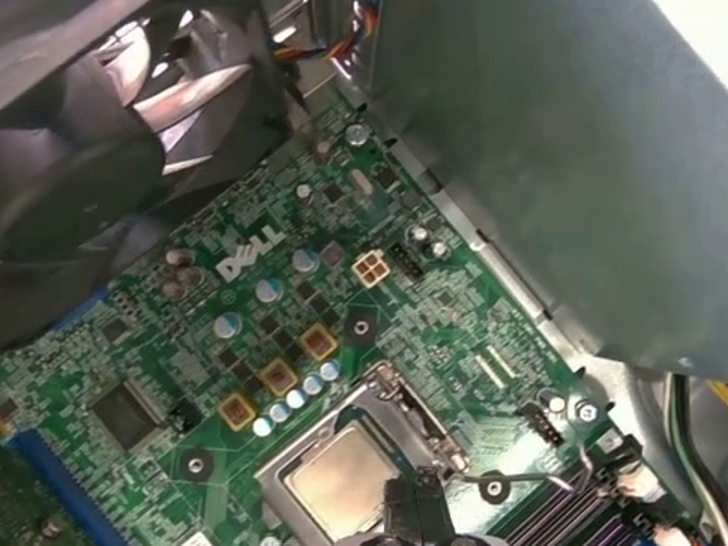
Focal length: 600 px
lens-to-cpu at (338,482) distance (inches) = 8.2
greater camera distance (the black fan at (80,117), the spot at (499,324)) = spot at (499,324)
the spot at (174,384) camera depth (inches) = 8.4
